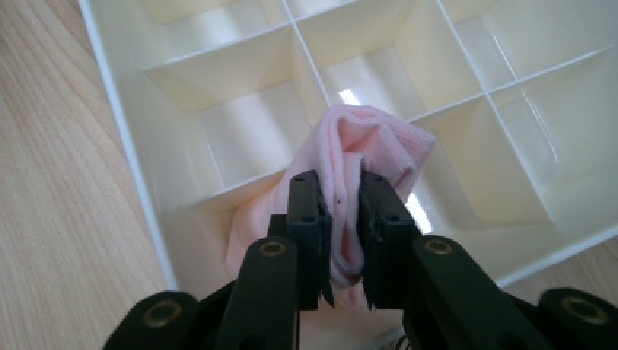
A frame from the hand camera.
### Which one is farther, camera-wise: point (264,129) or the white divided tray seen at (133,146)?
point (264,129)

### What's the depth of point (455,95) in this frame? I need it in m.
~0.148 meters

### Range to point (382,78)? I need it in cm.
~18.0 centimeters

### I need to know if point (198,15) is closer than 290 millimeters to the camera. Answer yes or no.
yes

